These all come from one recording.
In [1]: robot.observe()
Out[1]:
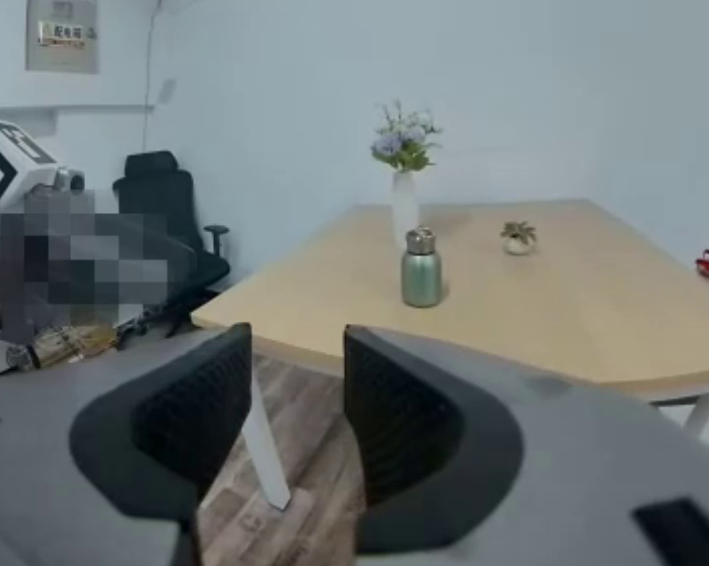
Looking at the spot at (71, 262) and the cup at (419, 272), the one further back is the cup at (419, 272).
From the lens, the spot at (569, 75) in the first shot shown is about 97.3 cm away.
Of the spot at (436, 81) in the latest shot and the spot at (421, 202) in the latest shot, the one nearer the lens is the spot at (436, 81) in the latest shot.
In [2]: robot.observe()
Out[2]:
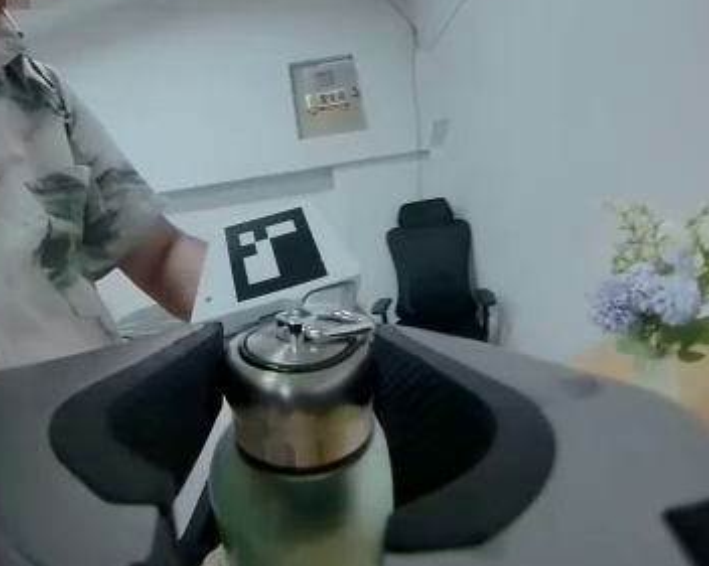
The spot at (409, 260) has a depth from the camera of 200.1 cm.
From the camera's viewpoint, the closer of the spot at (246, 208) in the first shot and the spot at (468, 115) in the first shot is the spot at (468, 115) in the first shot.
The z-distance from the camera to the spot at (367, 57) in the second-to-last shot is 116.7 cm.
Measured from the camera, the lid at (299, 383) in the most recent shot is 9.0 cm away.
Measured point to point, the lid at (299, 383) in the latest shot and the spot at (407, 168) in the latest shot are 210.8 cm apart.
